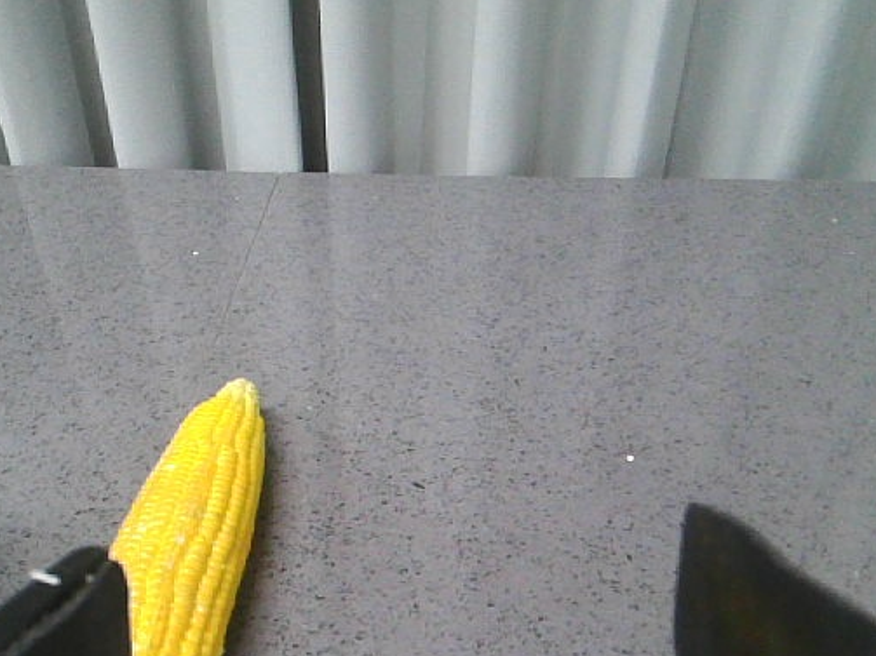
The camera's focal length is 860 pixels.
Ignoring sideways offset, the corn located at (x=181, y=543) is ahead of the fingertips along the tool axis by 0.176m.
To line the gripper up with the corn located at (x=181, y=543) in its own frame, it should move 0.082m to the left and 0.101m down.
